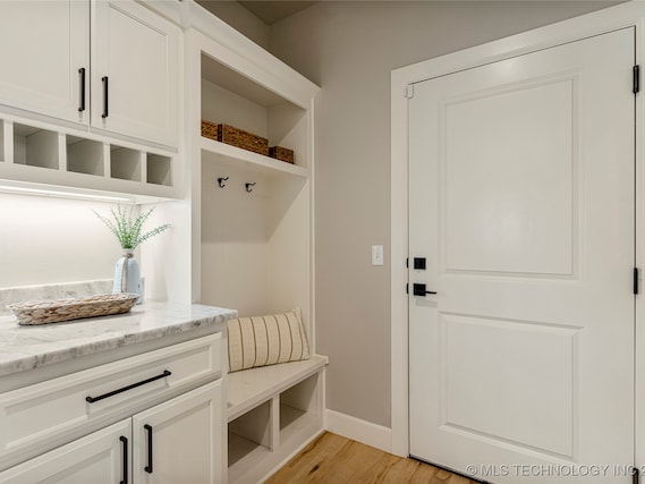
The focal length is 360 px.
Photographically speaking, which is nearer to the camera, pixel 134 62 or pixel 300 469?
pixel 134 62

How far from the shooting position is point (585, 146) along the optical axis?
5.22 ft

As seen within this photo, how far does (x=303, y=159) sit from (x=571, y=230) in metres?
1.50

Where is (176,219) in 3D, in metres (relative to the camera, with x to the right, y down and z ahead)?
(-0.66, -0.10, 1.62)

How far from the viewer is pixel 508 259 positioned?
1.76 m

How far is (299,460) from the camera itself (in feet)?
6.50

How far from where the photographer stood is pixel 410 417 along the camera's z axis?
203 cm

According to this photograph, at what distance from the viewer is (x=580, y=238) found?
1607mm

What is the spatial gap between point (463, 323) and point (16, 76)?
2057 millimetres

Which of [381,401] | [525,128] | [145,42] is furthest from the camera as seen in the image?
[381,401]

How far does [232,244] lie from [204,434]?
3.81ft

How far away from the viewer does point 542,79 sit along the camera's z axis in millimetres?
1675

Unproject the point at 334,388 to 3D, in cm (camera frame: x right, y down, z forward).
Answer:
(8, 93, 229)

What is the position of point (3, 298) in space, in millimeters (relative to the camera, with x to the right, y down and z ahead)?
(-1175, 209, 1297)

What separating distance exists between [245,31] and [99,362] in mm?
2235

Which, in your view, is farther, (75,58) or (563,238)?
(563,238)

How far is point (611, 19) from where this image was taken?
1.53 metres

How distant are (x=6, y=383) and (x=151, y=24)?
1372 mm

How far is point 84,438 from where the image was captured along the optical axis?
97 cm

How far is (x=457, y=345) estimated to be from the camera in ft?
6.21

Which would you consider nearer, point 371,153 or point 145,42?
point 145,42

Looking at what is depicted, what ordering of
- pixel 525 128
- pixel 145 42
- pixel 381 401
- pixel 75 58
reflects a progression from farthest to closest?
pixel 381 401
pixel 525 128
pixel 145 42
pixel 75 58

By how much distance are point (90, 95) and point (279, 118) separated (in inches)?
53.6
